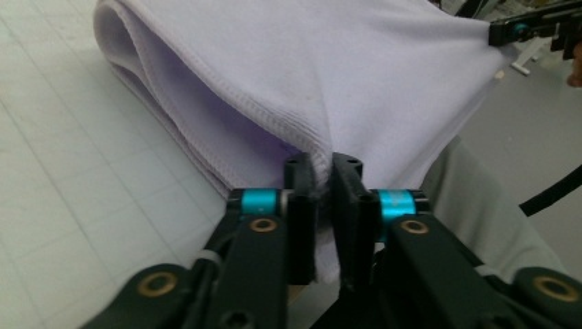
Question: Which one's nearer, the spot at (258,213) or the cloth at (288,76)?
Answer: spot at (258,213)

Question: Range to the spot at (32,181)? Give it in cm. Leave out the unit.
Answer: 11.2

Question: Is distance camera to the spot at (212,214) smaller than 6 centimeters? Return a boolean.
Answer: False

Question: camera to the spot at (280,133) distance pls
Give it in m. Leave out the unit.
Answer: 0.103

